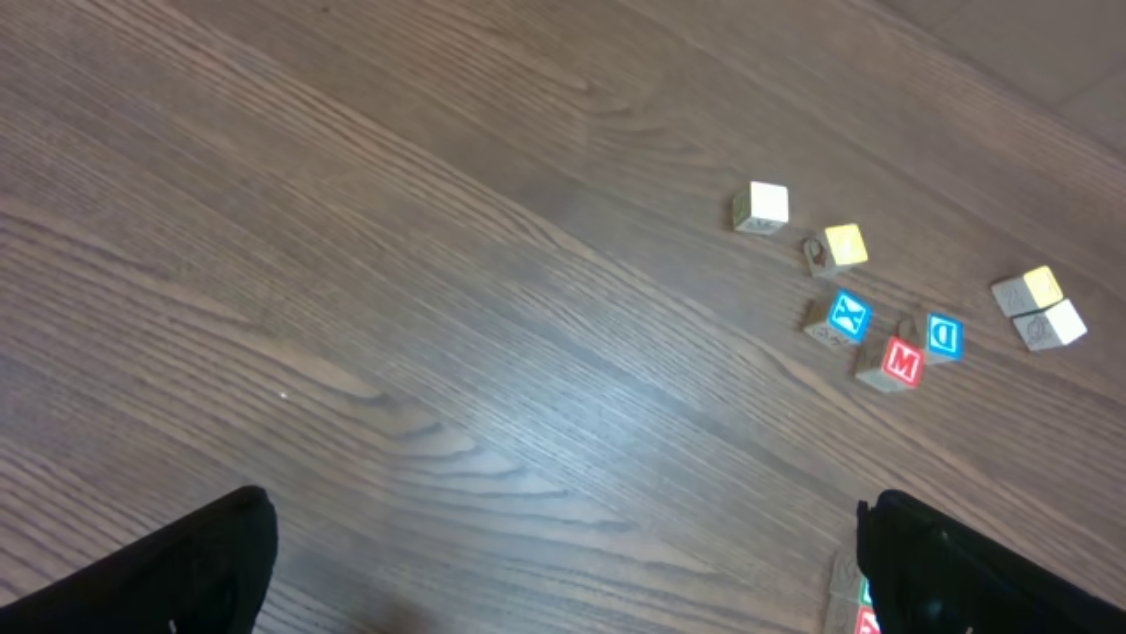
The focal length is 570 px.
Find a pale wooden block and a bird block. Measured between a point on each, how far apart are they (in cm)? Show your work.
Pale wooden block: pixel (1049, 328), depth ≈ 45.9 cm
Bird block: pixel (760, 205), depth ≈ 42.0 cm
Offset across the image ≈ 26.5 cm
Depth offset = 45.9 - 42.0 = 3.9 cm
Distance = √(offset across the image² + depth offset²) = √(26.5² + 3.9²) = 26.8 cm
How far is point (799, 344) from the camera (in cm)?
43.7
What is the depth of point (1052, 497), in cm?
45.4
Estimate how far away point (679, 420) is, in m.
0.404
